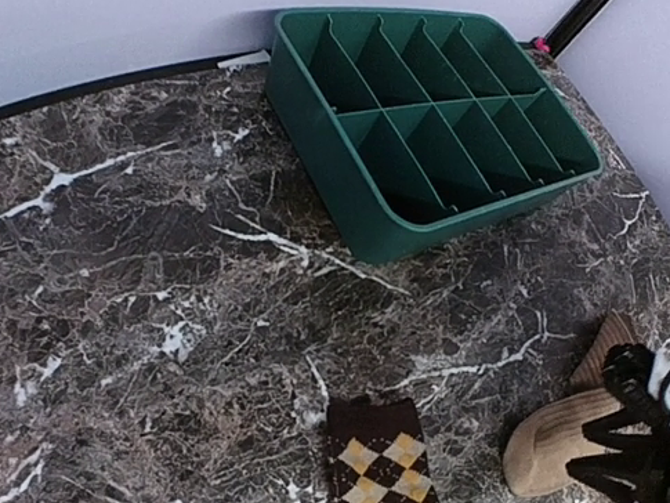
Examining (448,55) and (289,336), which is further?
(448,55)

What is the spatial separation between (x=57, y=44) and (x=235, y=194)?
21.2 cm

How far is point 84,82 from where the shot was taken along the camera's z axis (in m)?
0.381

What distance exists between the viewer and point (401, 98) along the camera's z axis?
43.9 cm

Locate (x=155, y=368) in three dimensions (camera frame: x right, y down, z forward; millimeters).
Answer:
(-122, 78, 299)

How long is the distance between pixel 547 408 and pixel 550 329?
0.302 ft

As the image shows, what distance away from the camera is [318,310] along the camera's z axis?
35.9 centimetres

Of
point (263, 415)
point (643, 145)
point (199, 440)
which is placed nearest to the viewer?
point (199, 440)

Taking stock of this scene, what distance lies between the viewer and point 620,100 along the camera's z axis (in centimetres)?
69.9

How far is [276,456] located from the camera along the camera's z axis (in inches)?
11.79

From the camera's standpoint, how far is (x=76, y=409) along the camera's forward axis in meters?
0.268

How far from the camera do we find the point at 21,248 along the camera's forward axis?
0.983 feet

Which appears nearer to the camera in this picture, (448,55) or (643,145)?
(448,55)

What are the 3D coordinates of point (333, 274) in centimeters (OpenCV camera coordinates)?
(-0.1, 1.8, 37.8)

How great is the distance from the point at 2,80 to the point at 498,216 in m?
0.462

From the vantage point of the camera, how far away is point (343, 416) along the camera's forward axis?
1.049ft

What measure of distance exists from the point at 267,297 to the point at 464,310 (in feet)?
0.574

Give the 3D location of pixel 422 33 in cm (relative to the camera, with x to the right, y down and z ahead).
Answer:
(9.1, -23.4, 46.8)

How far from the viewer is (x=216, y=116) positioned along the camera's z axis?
411 millimetres

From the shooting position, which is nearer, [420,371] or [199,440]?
[199,440]

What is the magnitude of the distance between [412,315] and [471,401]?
8.8 cm

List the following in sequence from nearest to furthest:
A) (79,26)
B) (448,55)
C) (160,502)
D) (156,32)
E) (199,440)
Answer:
(160,502), (199,440), (79,26), (156,32), (448,55)

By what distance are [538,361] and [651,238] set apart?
1.108 feet
